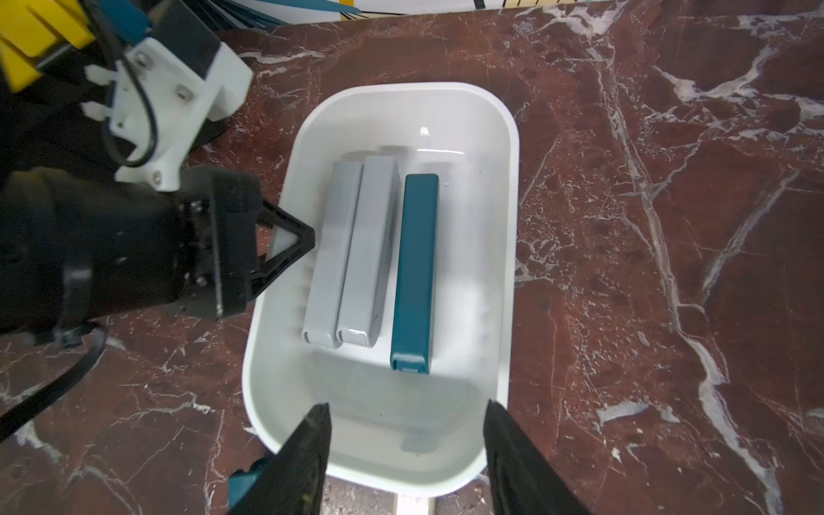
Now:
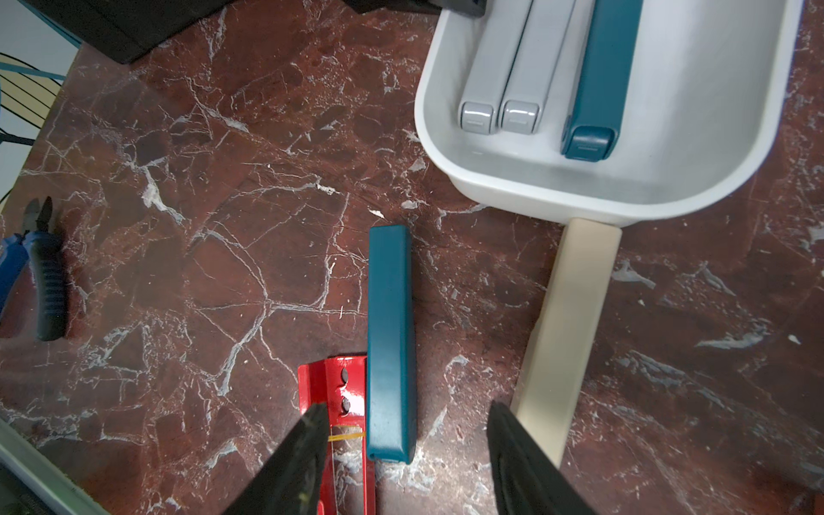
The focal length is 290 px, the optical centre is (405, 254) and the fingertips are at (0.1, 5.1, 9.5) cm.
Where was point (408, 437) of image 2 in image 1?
out of view
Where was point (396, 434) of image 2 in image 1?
out of view
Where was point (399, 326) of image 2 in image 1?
out of view
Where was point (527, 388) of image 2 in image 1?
out of view
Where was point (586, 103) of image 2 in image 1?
[399, 334]
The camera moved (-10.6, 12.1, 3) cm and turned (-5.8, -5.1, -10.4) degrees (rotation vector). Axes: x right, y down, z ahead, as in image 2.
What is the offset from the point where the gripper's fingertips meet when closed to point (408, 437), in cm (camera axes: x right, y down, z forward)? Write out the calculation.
Match in image 1: out of view, so can't triangulate
Depth: about 17.7 cm
Right of the camera: about 0.2 cm
Down from the camera: about 10.5 cm
Offset = (right, down, depth) - fingertips = (0.2, 10.5, 17.7) - (0.1, 5.1, 9.5) = (0.1, 5.4, 8.2) cm
If I closed now, would that point be between the fingertips? no
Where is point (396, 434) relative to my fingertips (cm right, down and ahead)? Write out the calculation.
Match in image 1: out of view, so can't triangulate
Depth: about 17.5 cm
Right of the camera: about -0.5 cm
Down from the camera: about 10.2 cm
Offset = (right, down, depth) - fingertips = (-0.5, 10.2, 17.5) - (0.1, 5.1, 9.5) = (-0.6, 5.1, 8.0) cm
If I closed now, would that point be between the fingertips? no
